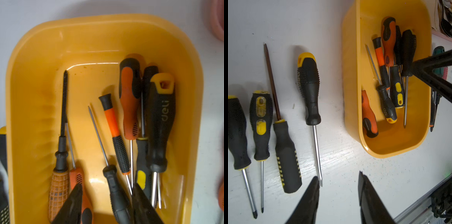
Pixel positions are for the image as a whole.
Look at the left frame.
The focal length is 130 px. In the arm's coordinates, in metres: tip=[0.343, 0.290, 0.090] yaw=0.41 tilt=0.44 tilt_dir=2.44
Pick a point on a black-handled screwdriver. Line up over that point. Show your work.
Black-handled screwdriver: at (117, 192)
Where the gripper would land: (116, 156)
Error right in the image ≈ 0.002 m
Error up in the image ≈ -0.038 m
Image right, in the arm's axes = (cos(yaw), sin(yaw)) = (cos(0.41), sin(0.41)) = (0.917, 0.399)
Image up, in the arm's axes = (-sin(yaw), cos(yaw)) = (-0.399, 0.917)
Move = error right · image right + error up · image up = 0.002 · (0.917, 0.399) + (-0.038) · (-0.399, 0.917) = (0.017, -0.034) m
Goal = tip + move = (0.343, 0.290) + (0.017, -0.034) = (0.360, 0.256) m
Distance to move = √(0.017² + (-0.034)²) = 0.038 m
Lined up before moving (within 0.02 m)? 0.038 ≥ 0.02, so no
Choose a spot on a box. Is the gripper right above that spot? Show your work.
Box: at (31, 100)
Where the gripper would land: (116, 156)
Error right in the image ≈ -0.089 m
Error up in the image ≈ 0.062 m
Image right, in the arm's axes = (cos(yaw), sin(yaw)) = (cos(0.41), sin(0.41)) = (0.917, 0.399)
Image up, in the arm's axes = (-sin(yaw), cos(yaw)) = (-0.399, 0.917)
Move = error right · image right + error up · image up = -0.089 · (0.917, 0.399) + 0.062 · (-0.399, 0.917) = (-0.106, 0.021) m
Goal = tip + move = (0.343, 0.290) + (-0.106, 0.021) = (0.237, 0.311) m
Distance to move = √((-0.106)² + 0.021²) = 0.108 m
Lined up (within 0.02 m)? 0.108 ≥ 0.02, so no
